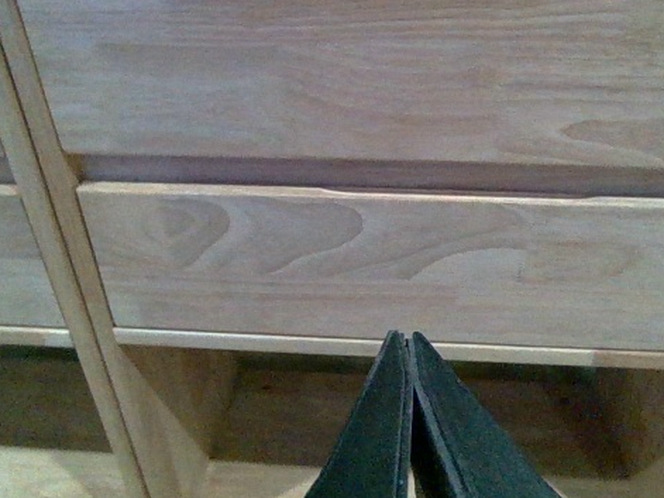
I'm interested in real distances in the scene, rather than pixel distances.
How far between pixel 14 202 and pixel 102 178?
0.071 m

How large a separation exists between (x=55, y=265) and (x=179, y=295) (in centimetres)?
10.1

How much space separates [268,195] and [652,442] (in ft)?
1.941

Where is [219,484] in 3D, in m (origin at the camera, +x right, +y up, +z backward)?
(-0.153, -0.320, -0.780)

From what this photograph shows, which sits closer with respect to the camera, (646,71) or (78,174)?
(646,71)

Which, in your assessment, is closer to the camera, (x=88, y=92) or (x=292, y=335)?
(x=88, y=92)

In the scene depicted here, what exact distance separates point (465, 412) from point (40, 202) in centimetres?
43.1

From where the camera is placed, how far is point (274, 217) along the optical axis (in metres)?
0.421

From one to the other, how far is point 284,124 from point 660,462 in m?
0.617

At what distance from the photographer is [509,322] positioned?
45.2 cm

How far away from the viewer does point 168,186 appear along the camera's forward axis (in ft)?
1.390

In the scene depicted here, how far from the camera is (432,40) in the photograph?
332 millimetres

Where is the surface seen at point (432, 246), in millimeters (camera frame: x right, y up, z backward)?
(75, 2, -419)

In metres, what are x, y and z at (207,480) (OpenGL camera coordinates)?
(-0.169, -0.316, -0.786)

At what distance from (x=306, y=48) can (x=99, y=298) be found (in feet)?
0.929

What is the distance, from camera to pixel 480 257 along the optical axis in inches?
16.55

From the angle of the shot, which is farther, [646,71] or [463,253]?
[463,253]

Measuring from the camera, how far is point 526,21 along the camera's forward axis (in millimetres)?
321

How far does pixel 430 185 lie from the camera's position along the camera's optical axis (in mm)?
401

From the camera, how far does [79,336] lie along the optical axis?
1.662 ft

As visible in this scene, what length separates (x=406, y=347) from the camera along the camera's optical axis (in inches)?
3.62
